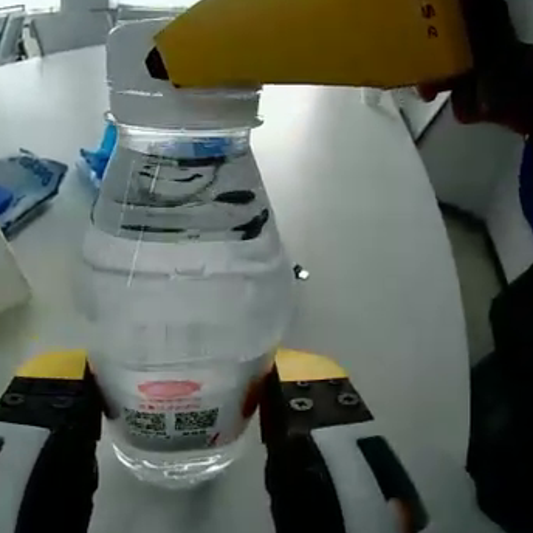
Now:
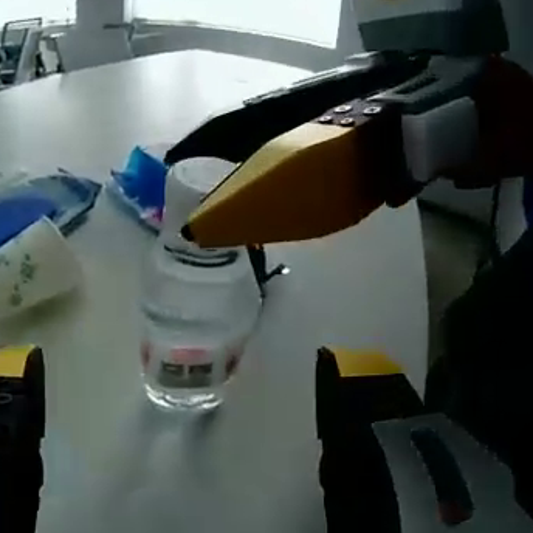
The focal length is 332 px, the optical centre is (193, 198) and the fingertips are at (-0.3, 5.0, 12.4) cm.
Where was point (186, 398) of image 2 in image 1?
[176, 465]
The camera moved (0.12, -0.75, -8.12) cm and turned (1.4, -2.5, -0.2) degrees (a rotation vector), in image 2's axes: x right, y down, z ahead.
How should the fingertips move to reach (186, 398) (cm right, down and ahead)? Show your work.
Match in image 1: (176, 465)
Lens distortion: too large to triangulate
Estimated depth: about 16.6 cm
Right of the camera: about -0.4 cm
Down from the camera: about 11.6 cm
Offset = (right, down, depth) - fingertips = (-0.4, 11.6, 16.6) - (-0.3, 5.0, 12.4) = (-0.1, 6.6, 4.2) cm
Would the fingertips close on that exact spot? no
